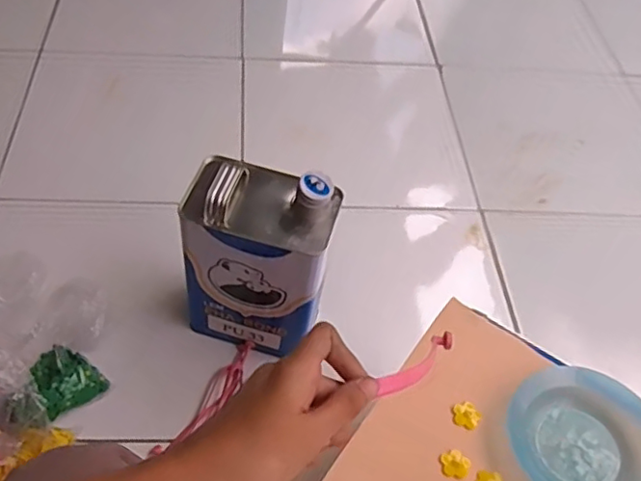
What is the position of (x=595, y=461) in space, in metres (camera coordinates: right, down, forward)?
(0.226, 0.184, 0.502)

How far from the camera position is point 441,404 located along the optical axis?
20.52 inches

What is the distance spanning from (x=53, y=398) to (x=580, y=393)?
0.565 m

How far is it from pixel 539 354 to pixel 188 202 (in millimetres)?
383

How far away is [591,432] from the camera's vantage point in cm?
51.9

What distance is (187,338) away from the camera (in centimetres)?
79.7

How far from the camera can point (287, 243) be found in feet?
2.081

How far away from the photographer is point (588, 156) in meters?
1.112

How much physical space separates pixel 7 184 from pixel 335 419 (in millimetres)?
835

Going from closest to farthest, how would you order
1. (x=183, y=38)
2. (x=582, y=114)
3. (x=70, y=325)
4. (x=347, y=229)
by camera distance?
1. (x=70, y=325)
2. (x=347, y=229)
3. (x=582, y=114)
4. (x=183, y=38)

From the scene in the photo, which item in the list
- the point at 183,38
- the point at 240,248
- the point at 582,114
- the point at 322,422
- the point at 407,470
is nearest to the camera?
the point at 322,422

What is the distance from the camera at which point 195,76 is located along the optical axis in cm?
123.0

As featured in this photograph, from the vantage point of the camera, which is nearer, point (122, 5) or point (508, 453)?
point (508, 453)

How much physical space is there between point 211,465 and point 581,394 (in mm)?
378

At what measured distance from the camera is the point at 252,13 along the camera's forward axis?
1524 millimetres

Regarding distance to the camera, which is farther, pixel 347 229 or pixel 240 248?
pixel 347 229

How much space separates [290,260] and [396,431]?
0.713ft

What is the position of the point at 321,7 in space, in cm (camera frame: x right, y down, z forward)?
(-0.2, -61.6, 164.5)

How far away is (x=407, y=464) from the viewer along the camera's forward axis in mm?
484

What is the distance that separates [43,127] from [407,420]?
33.20 inches

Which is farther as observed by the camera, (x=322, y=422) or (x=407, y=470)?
(x=407, y=470)

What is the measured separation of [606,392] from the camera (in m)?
0.517

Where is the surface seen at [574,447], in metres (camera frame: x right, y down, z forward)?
(0.211, 0.175, 0.508)
